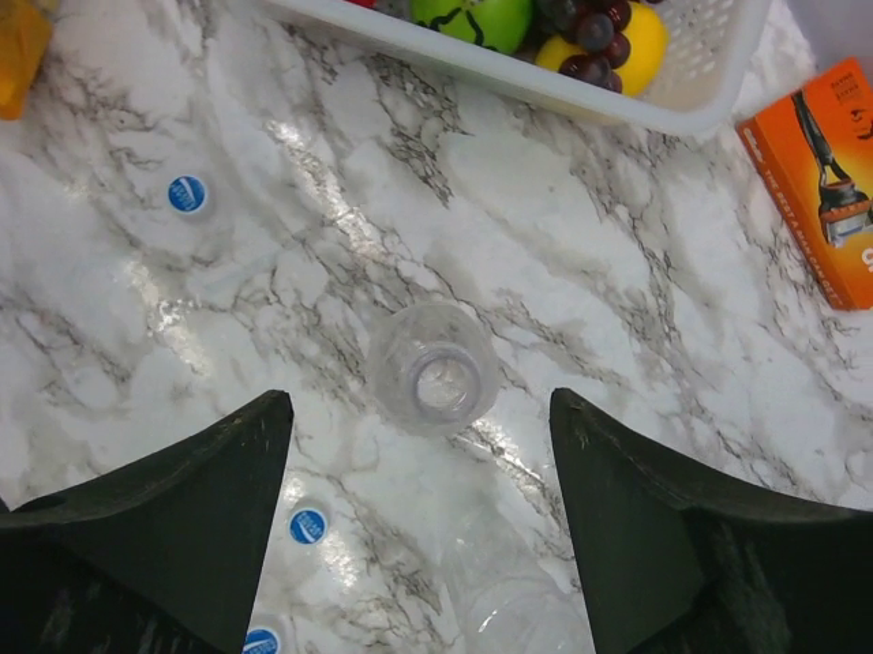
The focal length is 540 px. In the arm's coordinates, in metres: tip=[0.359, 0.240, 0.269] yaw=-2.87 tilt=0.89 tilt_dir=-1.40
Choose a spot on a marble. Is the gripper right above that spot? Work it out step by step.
Marble: at (625, 262)
Where the gripper would land: (390, 362)
Offset right in the picture ≈ 0.184 m
Offset up in the picture ≈ 0.074 m
Picture right, in the arm's axes = (cos(yaw), sin(yaw)) = (cos(-2.87), sin(-2.87)) = (-0.963, -0.268)
Picture up, in the arm's axes = (-sin(yaw), cos(yaw)) = (0.268, -0.963)
Move = offset right × picture right + offset up × picture up = 0.184 × (-0.963, -0.268) + 0.074 × (0.268, -0.963) = (-0.157, -0.121) m
Goal = tip + move = (0.359, 0.240) + (-0.157, -0.121) = (0.202, 0.119) m
Distance to move = √((-0.157)² + (-0.121)²) = 0.198 m
Lined up (within 0.02 m)? 0.198 ≥ 0.02, so no
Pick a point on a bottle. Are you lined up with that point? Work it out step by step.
Bottle: at (513, 609)
Where the gripper would land: (390, 362)
Offset right in the picture ≈ 0.093 m
Offset up in the picture ≈ -0.193 m
Picture right, in the arm's axes = (cos(yaw), sin(yaw)) = (cos(-2.87), sin(-2.87)) = (-0.963, -0.268)
Picture up, in the arm's axes = (-sin(yaw), cos(yaw)) = (0.268, -0.963)
Move = offset right × picture right + offset up × picture up = 0.093 × (-0.963, -0.268) + (-0.193) × (0.268, -0.963) = (-0.141, 0.161) m
Goal = tip + move = (0.359, 0.240) + (-0.141, 0.161) = (0.218, 0.401) m
Distance to move = √((-0.141)² + 0.161²) = 0.214 m
Lined up (within 0.02 m)? 0.214 ≥ 0.02, so no
